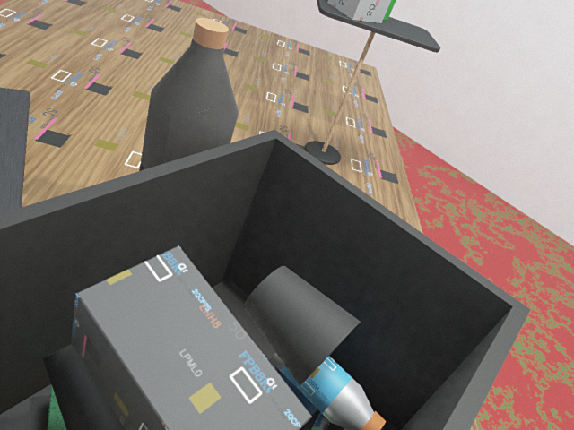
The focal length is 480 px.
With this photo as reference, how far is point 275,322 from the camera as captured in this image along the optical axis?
0.42 m

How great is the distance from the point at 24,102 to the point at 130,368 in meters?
0.68

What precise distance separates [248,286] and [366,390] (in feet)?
0.62

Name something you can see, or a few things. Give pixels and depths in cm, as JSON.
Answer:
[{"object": "bottle", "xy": [336, 396], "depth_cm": 45.9}, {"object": "cup", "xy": [298, 322], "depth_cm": 41.6}]

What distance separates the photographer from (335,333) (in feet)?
1.34

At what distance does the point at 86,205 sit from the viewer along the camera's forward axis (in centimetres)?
34.4

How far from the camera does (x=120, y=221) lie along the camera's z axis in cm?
38.5

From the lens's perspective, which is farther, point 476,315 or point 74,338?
point 476,315

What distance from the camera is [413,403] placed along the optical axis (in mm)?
503

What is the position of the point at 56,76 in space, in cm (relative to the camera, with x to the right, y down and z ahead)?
(-42.8, -25.8, 88.6)

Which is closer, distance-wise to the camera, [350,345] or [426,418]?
[426,418]

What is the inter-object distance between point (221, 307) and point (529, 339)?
2178 mm

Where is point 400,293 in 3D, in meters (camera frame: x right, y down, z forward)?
(0.111, 0.077, 0.467)

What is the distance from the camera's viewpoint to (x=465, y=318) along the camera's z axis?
0.43 m

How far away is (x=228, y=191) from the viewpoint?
489mm

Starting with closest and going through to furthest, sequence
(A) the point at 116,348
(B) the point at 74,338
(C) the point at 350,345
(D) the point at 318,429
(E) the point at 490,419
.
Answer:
1. (A) the point at 116,348
2. (B) the point at 74,338
3. (D) the point at 318,429
4. (C) the point at 350,345
5. (E) the point at 490,419

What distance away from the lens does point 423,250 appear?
43.6 cm

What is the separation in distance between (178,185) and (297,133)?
620 millimetres
